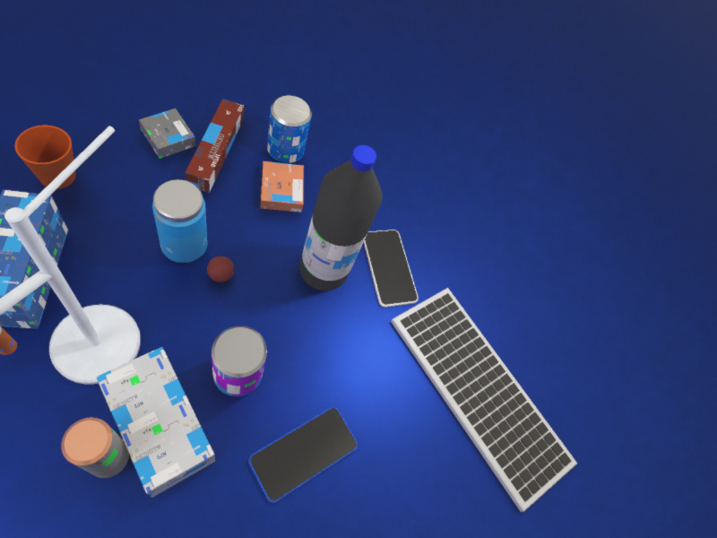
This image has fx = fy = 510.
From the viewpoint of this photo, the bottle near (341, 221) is 71 centimetres away.
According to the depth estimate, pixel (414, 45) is 126 centimetres from the camera.
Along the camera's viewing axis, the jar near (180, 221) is 75 centimetres out.
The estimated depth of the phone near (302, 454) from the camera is 76 centimetres.
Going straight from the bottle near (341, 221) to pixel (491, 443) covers 43 centimetres.
